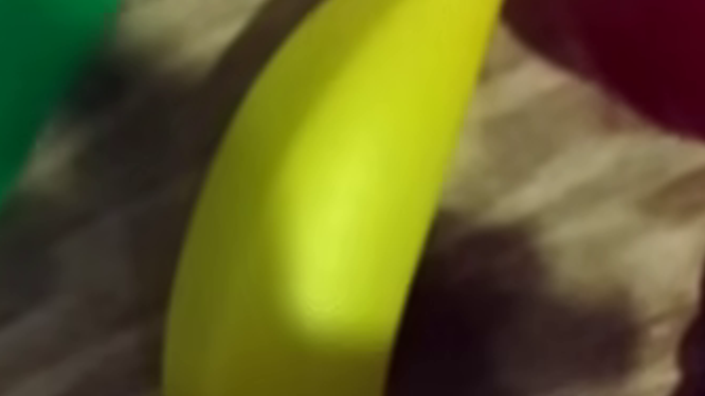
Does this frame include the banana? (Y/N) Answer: Y
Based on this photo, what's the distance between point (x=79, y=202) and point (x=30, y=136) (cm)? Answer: 4.0
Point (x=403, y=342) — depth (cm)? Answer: 14.5
